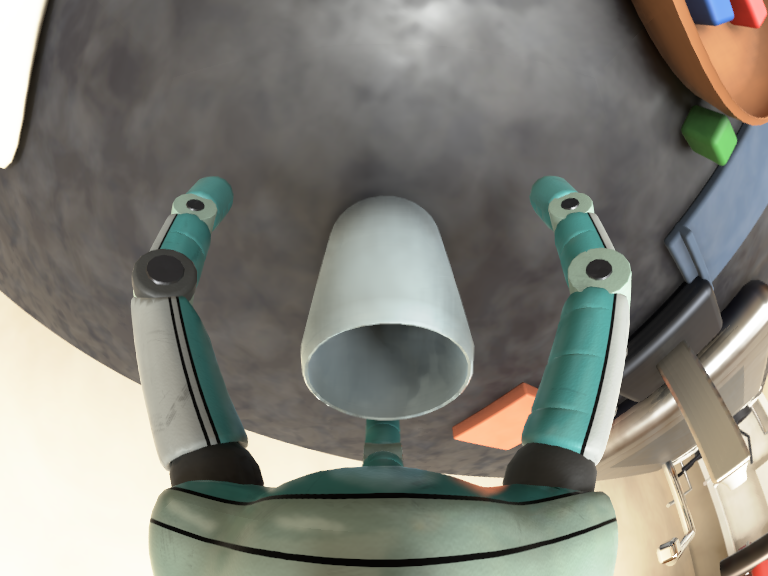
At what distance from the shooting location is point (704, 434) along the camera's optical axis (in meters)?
0.15

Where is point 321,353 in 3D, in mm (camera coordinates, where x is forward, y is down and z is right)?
(137, 30, -28)

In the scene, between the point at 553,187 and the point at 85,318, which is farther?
the point at 85,318

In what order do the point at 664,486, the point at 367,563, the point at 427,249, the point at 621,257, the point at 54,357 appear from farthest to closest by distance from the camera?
the point at 664,486 → the point at 54,357 → the point at 427,249 → the point at 621,257 → the point at 367,563

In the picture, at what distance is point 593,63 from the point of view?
0.12 m

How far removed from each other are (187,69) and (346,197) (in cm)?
12.4

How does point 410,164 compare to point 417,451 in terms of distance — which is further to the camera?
point 417,451

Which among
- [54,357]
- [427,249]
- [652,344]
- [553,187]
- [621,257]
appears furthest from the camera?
[54,357]

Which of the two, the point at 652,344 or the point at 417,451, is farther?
the point at 417,451

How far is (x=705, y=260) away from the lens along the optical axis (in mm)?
180

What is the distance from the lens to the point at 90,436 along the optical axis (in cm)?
35.1

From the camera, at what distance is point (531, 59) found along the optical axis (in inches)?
4.71

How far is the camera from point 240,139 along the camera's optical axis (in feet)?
0.48

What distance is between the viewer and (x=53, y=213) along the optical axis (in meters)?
0.16

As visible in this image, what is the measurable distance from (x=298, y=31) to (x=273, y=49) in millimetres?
16

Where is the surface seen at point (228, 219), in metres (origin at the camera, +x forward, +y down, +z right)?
(0.178, -0.043, -0.099)

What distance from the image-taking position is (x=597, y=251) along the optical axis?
0.226 ft

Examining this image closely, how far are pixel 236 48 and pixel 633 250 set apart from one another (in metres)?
0.30

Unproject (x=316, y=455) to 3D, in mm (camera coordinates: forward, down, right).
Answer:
(613, 373, -150)

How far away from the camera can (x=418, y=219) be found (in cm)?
15.2

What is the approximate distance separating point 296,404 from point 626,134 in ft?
1.23

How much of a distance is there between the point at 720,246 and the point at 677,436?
1.491 ft

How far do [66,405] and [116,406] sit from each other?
119 mm
